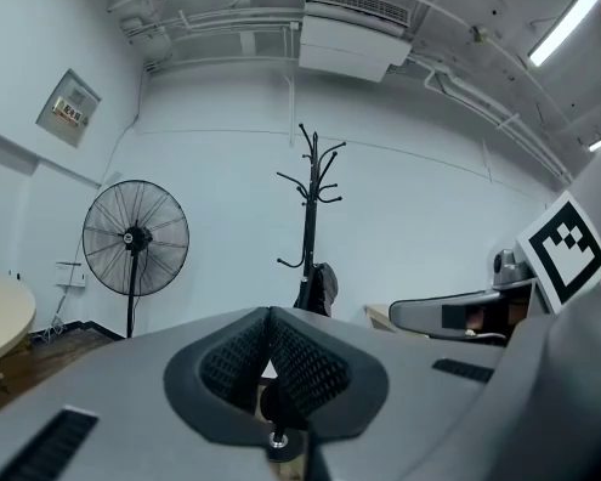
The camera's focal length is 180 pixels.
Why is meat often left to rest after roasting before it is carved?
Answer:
Resting lets the juices settle back into the meat, so less runs out when it is cut.
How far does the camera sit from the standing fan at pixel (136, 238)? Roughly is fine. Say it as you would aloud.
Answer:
Ninety-seven centimetres.
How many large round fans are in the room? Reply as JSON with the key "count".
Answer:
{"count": 1}
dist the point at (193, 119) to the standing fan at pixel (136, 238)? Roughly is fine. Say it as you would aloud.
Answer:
One hundred thirty-six centimetres.
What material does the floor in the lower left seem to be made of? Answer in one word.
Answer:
Wood
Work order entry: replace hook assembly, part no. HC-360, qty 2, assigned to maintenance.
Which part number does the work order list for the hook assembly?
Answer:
Part no. HC-360
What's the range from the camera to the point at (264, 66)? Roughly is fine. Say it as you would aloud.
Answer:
One hundred sixty-two centimetres.
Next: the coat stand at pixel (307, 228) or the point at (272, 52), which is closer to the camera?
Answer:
The coat stand at pixel (307, 228).
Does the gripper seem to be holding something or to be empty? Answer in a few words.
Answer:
It seems to be empty
